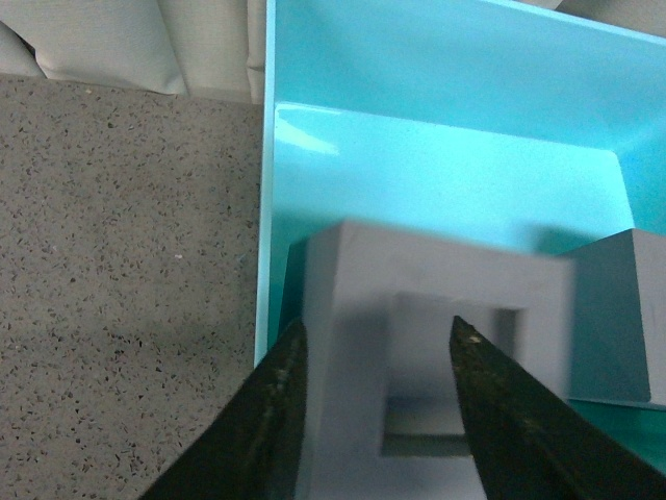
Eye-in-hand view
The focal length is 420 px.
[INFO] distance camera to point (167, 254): 235 millimeters.
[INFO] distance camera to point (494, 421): 78 millimeters.
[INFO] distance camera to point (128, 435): 205 millimeters.
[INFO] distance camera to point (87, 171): 237 millimeters.
